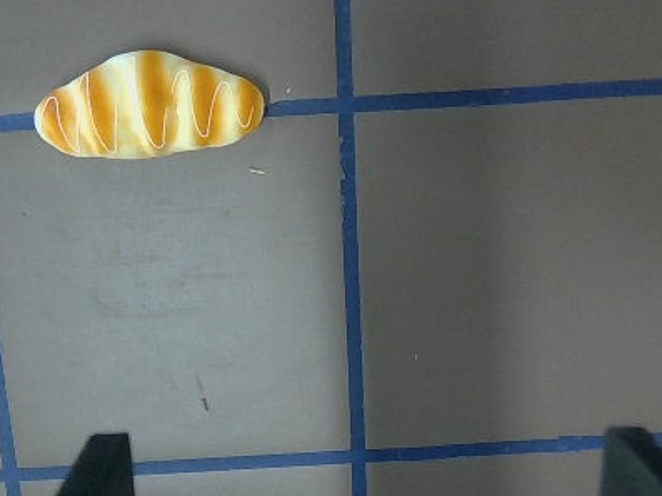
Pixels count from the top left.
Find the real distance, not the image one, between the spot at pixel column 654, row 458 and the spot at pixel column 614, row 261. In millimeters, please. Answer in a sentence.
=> The direct distance between the spot at pixel column 654, row 458 and the spot at pixel column 614, row 261 works out to 407 millimeters.
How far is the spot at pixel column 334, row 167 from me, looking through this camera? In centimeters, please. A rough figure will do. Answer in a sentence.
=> The camera is separated from the spot at pixel column 334, row 167 by 49 centimeters.
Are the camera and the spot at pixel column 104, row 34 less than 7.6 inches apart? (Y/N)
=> N.
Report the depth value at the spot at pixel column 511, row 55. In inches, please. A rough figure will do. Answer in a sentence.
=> The camera sees the spot at pixel column 511, row 55 at a depth of 19 inches.
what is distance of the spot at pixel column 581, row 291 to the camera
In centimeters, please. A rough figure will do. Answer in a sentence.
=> The depth of the spot at pixel column 581, row 291 is 52 centimeters.
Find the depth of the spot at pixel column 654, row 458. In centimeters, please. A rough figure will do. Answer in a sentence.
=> Measured from the camera, the spot at pixel column 654, row 458 is 13 centimeters away.
